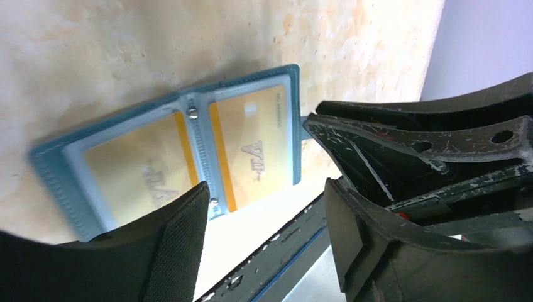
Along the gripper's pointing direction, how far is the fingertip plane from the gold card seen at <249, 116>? 0.048 meters
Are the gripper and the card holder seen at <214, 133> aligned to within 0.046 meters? Yes
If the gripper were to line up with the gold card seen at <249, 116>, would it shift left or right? Left
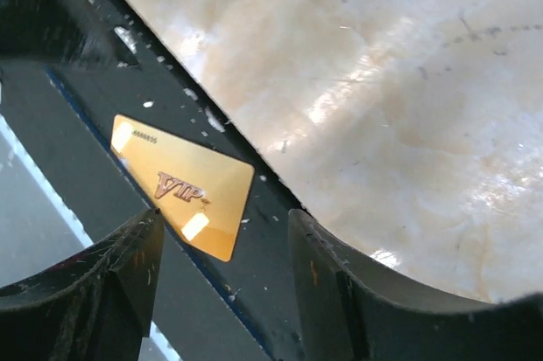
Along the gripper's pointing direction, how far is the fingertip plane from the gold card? 0.038 meters
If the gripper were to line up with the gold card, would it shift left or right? Left
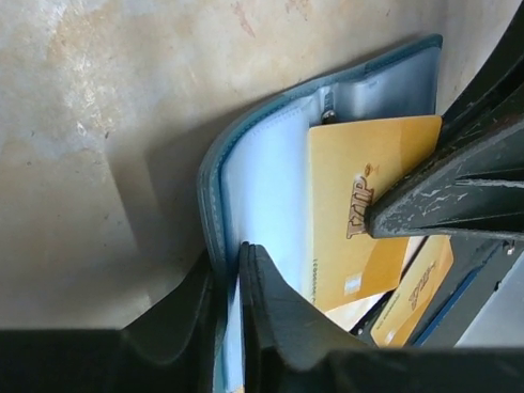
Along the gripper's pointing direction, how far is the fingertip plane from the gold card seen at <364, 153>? 0.039 meters
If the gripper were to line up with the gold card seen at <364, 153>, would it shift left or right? Right
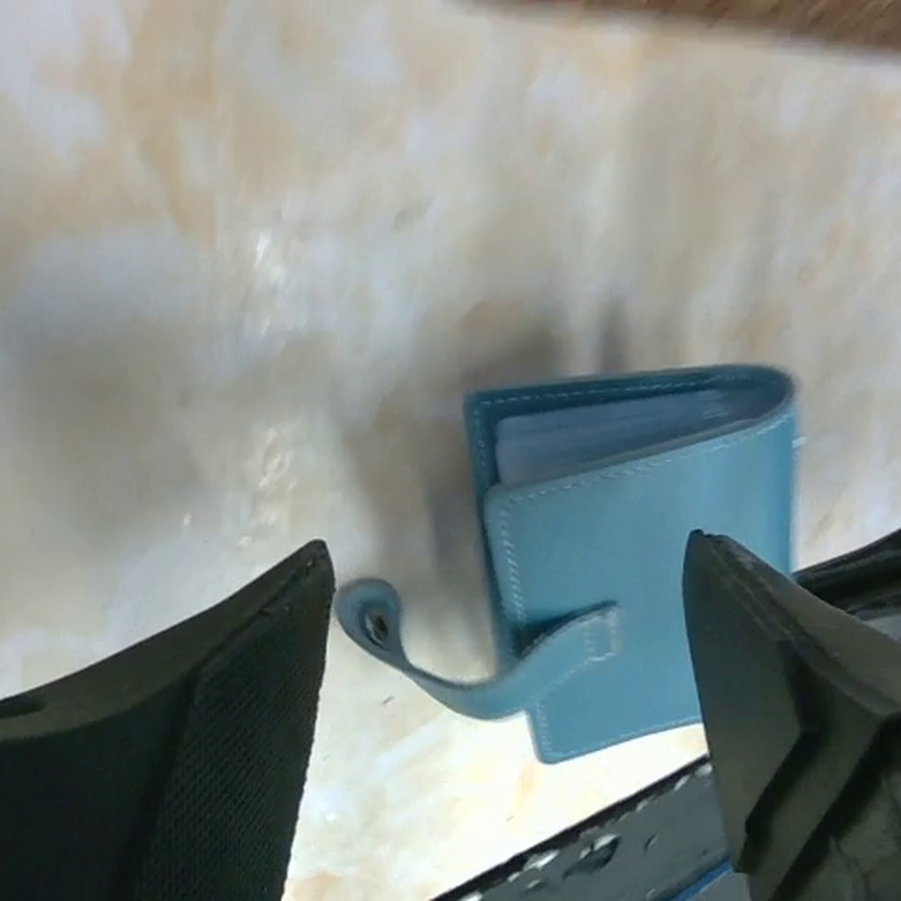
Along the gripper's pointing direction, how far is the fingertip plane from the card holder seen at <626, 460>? 0.028 meters
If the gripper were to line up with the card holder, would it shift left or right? Right
